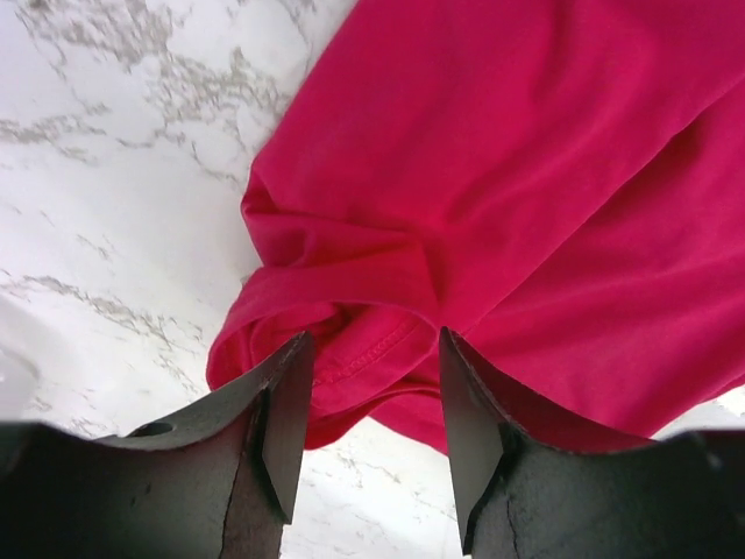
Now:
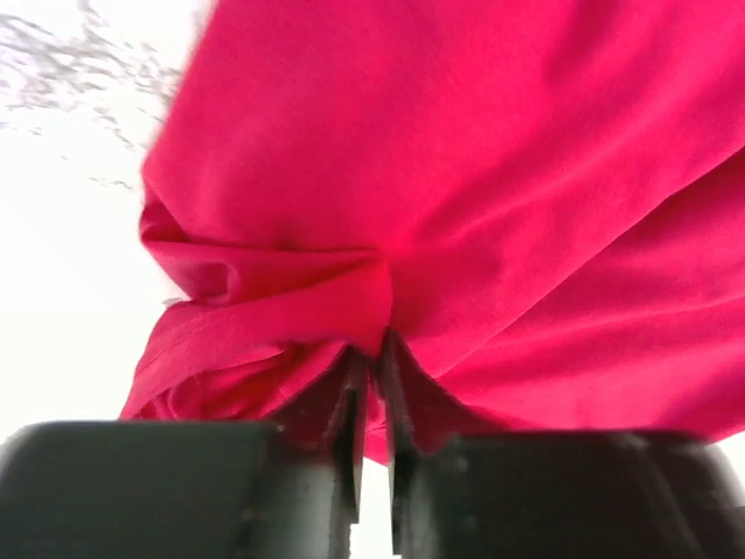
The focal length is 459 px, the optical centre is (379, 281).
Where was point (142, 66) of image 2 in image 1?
[265, 93]
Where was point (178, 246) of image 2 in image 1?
[272, 217]
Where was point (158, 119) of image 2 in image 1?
[269, 128]
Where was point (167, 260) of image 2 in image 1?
[259, 230]
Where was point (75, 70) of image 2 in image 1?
[219, 94]
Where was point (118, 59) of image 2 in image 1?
[250, 87]
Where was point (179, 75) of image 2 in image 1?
[289, 98]
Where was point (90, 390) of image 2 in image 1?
[162, 368]
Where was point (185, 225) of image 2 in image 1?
[279, 202]
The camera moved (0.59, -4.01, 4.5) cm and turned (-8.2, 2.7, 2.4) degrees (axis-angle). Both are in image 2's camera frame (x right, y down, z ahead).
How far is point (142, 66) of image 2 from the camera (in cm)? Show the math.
Same point in image 1: (265, 93)
Lens distortion: small
Corrected for the turn = (265, 93) rotated by (8.2, -2.7, -2.4) degrees = (222, 14)
Shift in x = 222 − 142 = 80 px
Pixels from centre = 222 − 379 = -157 px
Depth = (focal length × move right − pixels from centre × move ahead) ÷ shift = (459 × 0.59 − (-157) × 4.5) ÷ 80 = (270.81 − (-706.5)) ÷ 80 = 977.31 ÷ 80 = 12.2 cm
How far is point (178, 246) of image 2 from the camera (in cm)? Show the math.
Same point in image 1: (272, 217)
Lens distortion: small
Corrected for the turn = (272, 217) rotated by (8.2, -2.7, -2.4) degrees = (241, 152)
Shift in y = 152 − 246 = -94 px
Pixels from centre = 152 − 281 = -129 px
Depth = (focal length × move down − pixels from centre × move ahead) ÷ shift = (459 × (-4.01) − (-129) × 4.5) ÷ (-94) = (-1840.59 − (-580.5)) ÷ (-94) = -1260.09 ÷ (-94) = 13.4 cm
